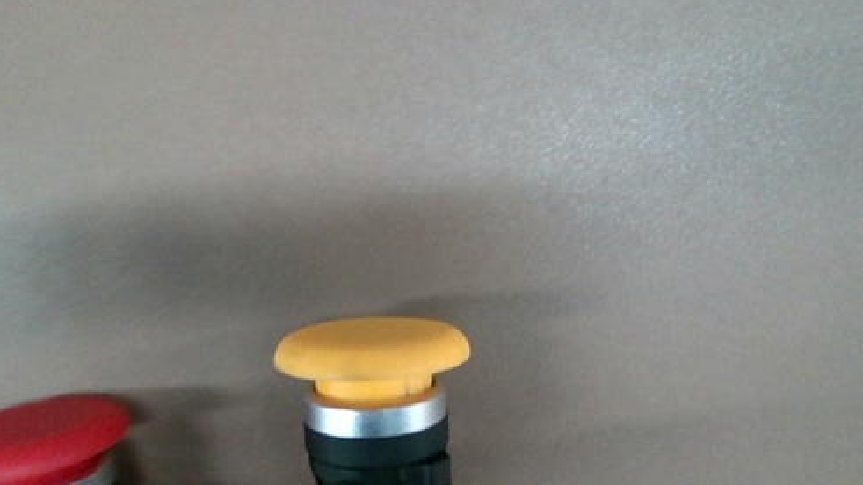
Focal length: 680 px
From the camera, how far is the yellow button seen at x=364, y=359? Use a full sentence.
The yellow button seen at x=364, y=359 lies at roughly 0.131 m from the camera.
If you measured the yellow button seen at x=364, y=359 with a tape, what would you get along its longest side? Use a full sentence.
Physically, the yellow button seen at x=364, y=359 is about 0.039 m in length.
